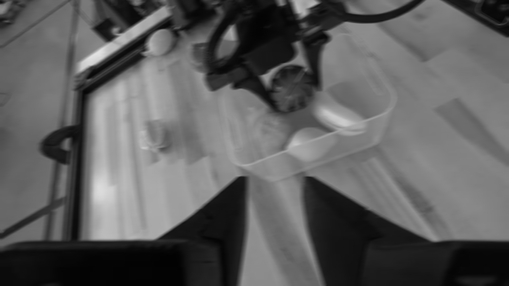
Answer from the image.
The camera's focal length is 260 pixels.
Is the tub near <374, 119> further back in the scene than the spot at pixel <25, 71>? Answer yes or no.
No.

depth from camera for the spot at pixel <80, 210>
Approx. 0.48m.

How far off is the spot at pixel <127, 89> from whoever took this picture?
Approx. 0.61m.

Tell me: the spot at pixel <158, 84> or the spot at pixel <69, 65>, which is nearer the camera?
The spot at pixel <158, 84>.

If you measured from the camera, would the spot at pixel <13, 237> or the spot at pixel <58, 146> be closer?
The spot at pixel <58, 146>.

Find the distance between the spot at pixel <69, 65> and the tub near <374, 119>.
Approx. 3.35m.

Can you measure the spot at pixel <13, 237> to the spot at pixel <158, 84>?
Approx. 2.11m.

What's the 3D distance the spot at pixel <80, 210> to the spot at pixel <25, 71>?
Approx. 3.71m.

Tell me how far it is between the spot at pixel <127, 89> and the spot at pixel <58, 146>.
Approx. 0.20m.

